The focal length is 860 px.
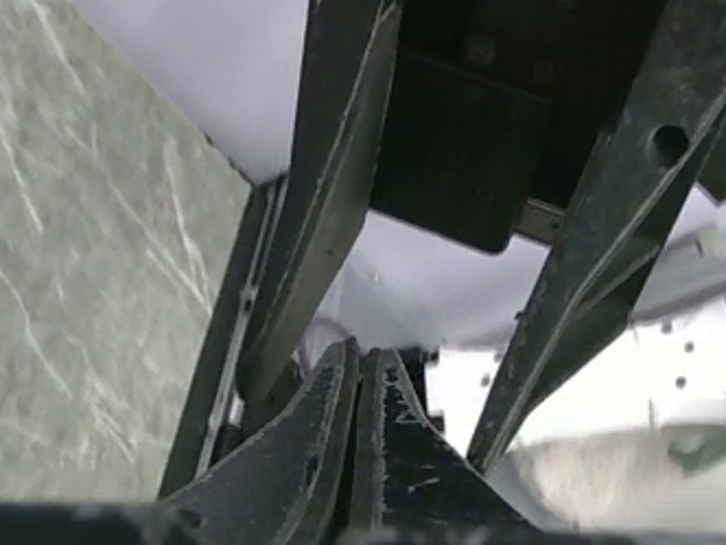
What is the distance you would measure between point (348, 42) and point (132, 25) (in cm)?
53.8

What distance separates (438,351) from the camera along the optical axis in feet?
1.758

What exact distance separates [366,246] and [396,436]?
748 millimetres

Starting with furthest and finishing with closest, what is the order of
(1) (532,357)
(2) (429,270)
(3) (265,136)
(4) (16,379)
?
(2) (429,270) → (3) (265,136) → (4) (16,379) → (1) (532,357)

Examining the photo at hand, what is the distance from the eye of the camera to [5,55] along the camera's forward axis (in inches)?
22.01

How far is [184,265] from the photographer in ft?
2.063

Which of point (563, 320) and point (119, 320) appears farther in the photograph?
point (119, 320)

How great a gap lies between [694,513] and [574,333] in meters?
1.160

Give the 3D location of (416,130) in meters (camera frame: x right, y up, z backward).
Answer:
(0.014, 0.036, -0.214)

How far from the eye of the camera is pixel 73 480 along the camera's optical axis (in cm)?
48.1

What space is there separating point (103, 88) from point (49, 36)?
51 millimetres

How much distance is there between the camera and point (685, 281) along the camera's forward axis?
744 millimetres

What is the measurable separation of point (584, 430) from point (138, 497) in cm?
26.7

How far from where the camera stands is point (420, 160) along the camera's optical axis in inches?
8.66

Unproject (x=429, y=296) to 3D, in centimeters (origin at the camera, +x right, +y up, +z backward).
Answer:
(7.0, -2.5, -88.9)

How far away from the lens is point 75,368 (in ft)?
1.682

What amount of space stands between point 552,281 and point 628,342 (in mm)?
344

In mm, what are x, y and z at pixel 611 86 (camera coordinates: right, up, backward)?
(57, 42, -192)

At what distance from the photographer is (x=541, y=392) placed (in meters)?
0.178

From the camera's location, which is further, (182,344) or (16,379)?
(182,344)

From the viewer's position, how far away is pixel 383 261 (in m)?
0.860

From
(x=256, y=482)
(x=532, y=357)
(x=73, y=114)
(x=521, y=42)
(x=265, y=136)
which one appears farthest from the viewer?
(x=265, y=136)

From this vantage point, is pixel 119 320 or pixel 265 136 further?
pixel 265 136
